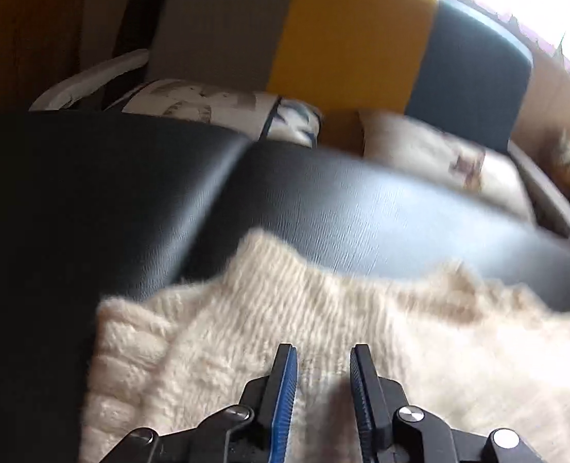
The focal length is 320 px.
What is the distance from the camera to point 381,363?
121 millimetres

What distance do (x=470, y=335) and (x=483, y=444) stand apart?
0.366 ft

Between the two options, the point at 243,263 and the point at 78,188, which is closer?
the point at 243,263

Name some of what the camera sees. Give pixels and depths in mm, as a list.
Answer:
- sofa [356,43]: 728 mm

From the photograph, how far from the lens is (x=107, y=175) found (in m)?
0.254

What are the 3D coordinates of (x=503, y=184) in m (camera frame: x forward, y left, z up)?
(0.670, -0.553, 0.137)

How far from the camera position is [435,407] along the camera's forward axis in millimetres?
107

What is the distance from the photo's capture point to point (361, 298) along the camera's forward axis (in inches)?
5.81

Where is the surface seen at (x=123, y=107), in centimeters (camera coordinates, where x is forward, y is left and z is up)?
(58.2, 35.0, 27.2)

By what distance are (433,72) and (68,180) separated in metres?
0.876

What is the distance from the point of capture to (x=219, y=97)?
66.0cm

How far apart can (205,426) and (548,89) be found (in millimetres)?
1516

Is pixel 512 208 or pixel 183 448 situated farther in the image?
pixel 512 208

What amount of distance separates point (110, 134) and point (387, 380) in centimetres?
36.6

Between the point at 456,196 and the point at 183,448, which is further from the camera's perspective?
the point at 456,196

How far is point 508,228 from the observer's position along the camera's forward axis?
0.346 meters

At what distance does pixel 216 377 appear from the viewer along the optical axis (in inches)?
4.14

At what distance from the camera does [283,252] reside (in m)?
0.156
